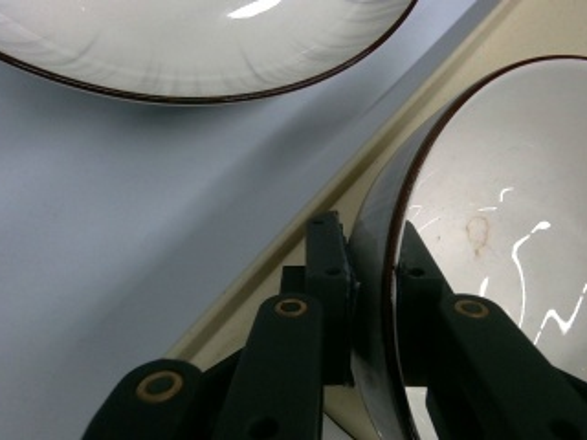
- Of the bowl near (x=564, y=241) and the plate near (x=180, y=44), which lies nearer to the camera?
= plate
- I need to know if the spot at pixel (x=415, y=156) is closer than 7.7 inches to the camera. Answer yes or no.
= Yes.
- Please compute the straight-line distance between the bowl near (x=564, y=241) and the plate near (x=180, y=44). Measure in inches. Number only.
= 6.5
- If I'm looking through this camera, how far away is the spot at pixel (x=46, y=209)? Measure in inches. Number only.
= 5.0
